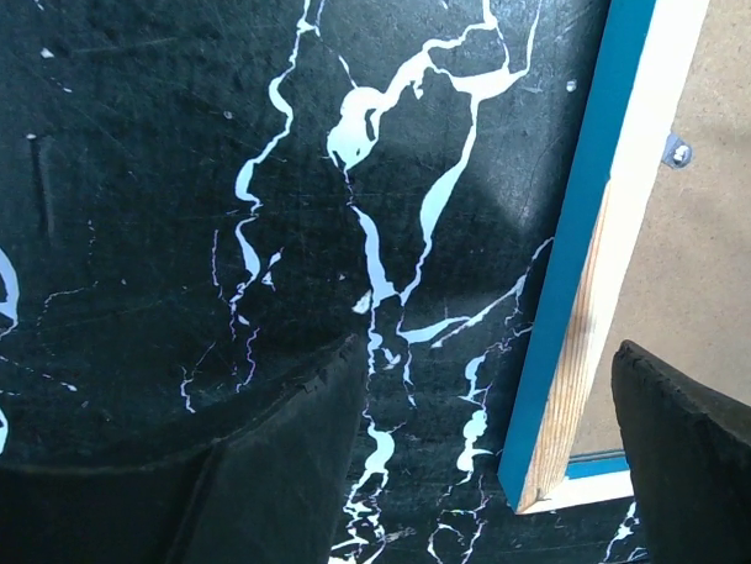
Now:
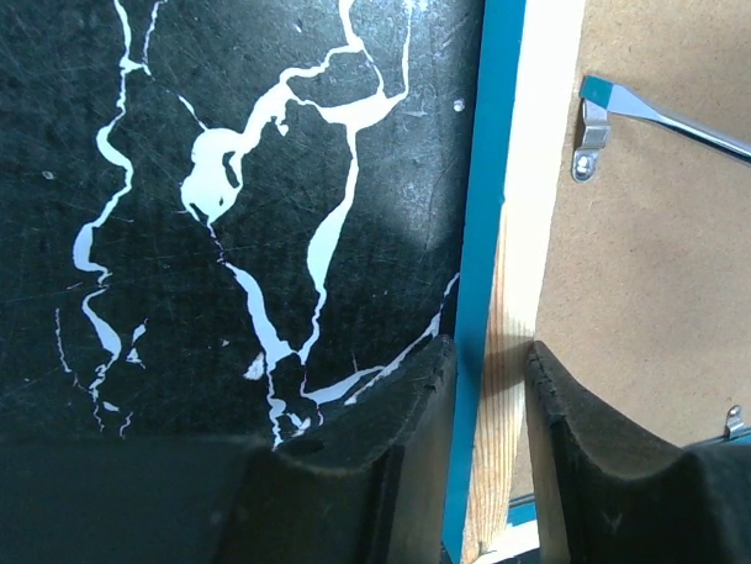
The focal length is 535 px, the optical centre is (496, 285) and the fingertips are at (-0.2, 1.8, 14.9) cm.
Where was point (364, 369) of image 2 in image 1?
[453, 317]
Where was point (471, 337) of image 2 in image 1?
[557, 300]
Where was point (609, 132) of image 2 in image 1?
[709, 125]
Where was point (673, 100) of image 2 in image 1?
out of view
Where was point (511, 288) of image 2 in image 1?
[601, 260]
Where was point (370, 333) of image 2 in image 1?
[463, 285]
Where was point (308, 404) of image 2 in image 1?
[401, 342]
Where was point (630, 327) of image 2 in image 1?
[700, 311]
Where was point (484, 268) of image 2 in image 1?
[581, 238]
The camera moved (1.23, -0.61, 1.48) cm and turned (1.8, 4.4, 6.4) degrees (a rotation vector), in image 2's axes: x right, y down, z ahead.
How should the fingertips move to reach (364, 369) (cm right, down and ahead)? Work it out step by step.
Match in image 1: (453, 317)
Lens distortion: small
Without the rotation = (453, 317) rotated by (-1.8, -4.4, -6.4) degrees = (416, 341)
Shift in x = 416 - 364 = 52 px
Pixels from centre = 416 - 496 = -80 px
Depth = (focal length * move right - pixels from centre * move ahead) / shift = (535 * 1.23 - (-80) * 1.48) / 52 = (658.05 - (-118.4)) / 52 = 776.45 / 52 = 14.9 cm
Right of the camera = (x - centre x) * depth / focal length = (364 - 496) * 14.9 / 535 = -3.7 cm
Down from the camera = (y - centre y) * depth / focal length = (369 - 285) * 14.9 / 535 = 2.3 cm
From the fingertips = (right, down, depth) - fingertips = (-3.7, 2.3, 14.9) - (-0.2, 1.8, 14.9) = (-3.5, 0.5, 0.0) cm
Between the fingers? maybe
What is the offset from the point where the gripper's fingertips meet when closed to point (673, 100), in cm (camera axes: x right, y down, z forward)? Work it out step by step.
Match in image 1: out of view, so can't triangulate
Depth by eye: about 14.6 cm
Right of the camera = (x - centre x) * depth / focal length = (673 - 496) * 14.6 / 535 = 4.8 cm
Down from the camera = (y - centre y) * depth / focal length = (100 - 285) * 14.6 / 535 = -5.0 cm
From the fingertips = (right, down, depth) - fingertips = (4.8, -5.0, 14.6) - (-0.2, 1.8, 14.9) = (5.0, -6.8, -0.3) cm
Between the fingers? no
